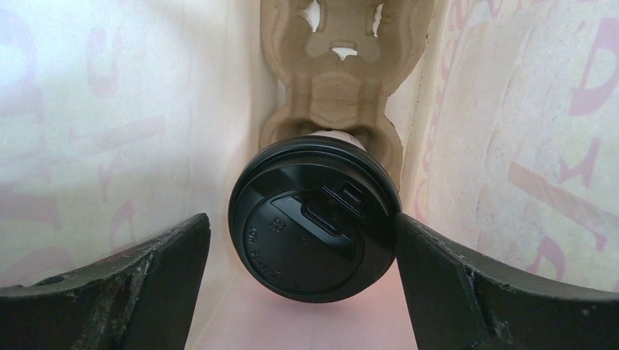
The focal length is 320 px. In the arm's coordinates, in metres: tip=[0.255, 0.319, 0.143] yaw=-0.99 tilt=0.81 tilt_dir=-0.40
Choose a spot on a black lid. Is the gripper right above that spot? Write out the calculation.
Black lid: at (314, 200)
Going straight down, the gripper lands at: (301, 220)
Error right in the image ≈ 0.000 m
Error up in the image ≈ 0.016 m
Image right, in the arm's axes = (cos(yaw), sin(yaw)) = (cos(-0.99), sin(-0.99)) = (0.549, -0.836)
Image up, in the arm's axes = (-sin(yaw), cos(yaw)) = (0.836, 0.549)
Move = error right × image right + error up × image up = 0.000 × (0.549, -0.836) + 0.016 × (0.836, 0.549) = (0.013, 0.009) m
New position = tip + move = (0.255, 0.319) + (0.013, 0.009) = (0.268, 0.328) m
Distance to move = √(0.013² + 0.009²) = 0.016 m
Lined up (within 0.02 m)? 0.016 < 0.02, so yes
